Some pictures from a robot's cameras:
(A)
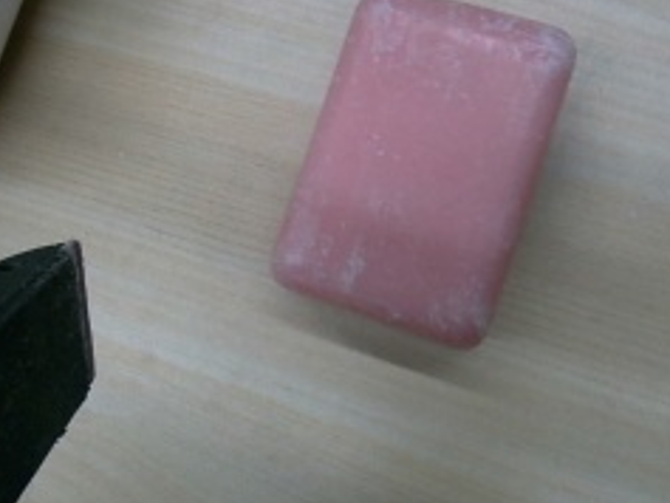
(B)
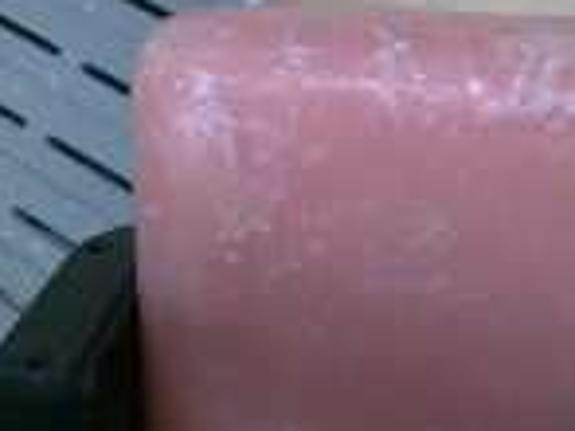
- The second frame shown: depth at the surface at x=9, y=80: 178 mm
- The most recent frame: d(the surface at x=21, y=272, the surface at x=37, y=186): 18 mm
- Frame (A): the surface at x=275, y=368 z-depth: 171 mm
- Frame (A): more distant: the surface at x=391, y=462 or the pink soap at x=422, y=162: the surface at x=391, y=462
